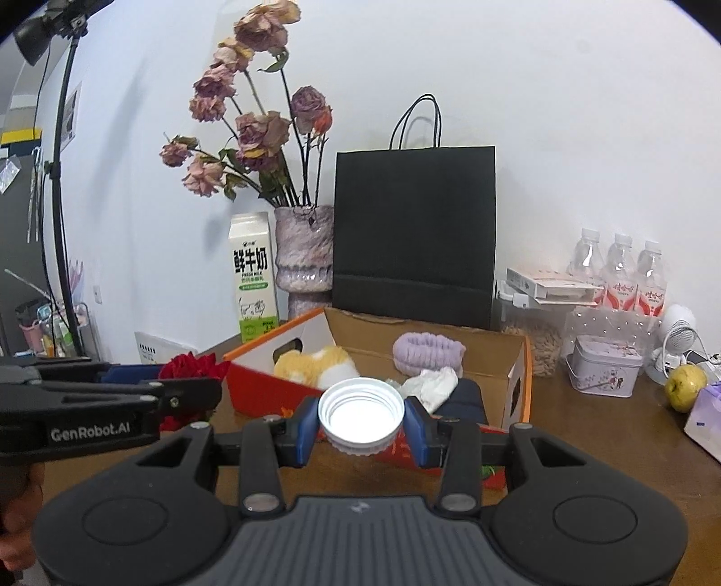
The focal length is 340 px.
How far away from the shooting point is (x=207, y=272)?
83.0 cm

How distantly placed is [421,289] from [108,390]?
431mm

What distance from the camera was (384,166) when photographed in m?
0.46

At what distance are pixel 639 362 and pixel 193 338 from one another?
1086mm

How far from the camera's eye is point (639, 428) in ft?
0.99

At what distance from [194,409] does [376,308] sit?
39.0cm

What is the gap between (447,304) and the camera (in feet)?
1.55

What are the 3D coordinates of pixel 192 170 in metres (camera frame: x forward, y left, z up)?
(0.448, 0.273, 0.249)

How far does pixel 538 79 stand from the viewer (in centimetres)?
39.0

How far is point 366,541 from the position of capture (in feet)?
0.15

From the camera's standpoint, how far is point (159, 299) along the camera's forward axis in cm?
96.6

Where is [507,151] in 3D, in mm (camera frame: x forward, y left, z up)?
(464, -242, 288)

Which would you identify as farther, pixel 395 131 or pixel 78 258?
pixel 78 258

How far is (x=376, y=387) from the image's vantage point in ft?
0.48

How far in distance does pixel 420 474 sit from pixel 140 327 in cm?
120.5

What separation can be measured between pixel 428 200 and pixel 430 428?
40.6 cm

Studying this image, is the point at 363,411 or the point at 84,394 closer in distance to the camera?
the point at 84,394

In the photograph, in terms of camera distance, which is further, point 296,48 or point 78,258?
point 78,258

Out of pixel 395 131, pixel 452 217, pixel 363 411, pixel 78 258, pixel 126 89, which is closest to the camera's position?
pixel 363 411

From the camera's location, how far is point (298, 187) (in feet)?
1.85

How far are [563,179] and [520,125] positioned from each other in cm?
11.5

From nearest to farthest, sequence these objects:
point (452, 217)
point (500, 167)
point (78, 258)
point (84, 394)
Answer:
1. point (84, 394)
2. point (452, 217)
3. point (500, 167)
4. point (78, 258)

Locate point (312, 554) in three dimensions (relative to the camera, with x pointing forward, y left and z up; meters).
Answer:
(0.043, 0.008, -0.036)
